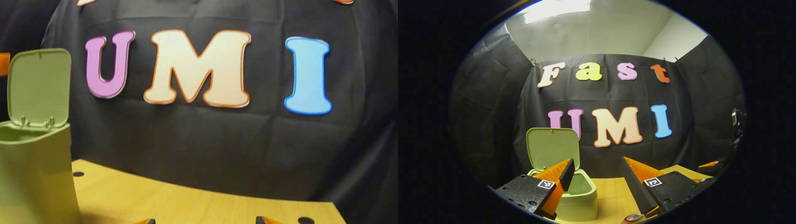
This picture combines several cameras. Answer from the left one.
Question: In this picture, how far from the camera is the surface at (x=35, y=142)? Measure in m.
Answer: 0.240 m

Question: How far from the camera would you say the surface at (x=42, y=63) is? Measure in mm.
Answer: 357 mm

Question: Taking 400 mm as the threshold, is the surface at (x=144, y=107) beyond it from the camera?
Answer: Yes

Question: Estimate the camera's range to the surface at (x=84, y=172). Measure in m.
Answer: 0.673 m

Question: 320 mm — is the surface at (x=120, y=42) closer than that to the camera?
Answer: No

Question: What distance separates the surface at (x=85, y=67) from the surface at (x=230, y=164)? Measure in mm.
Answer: 749 mm

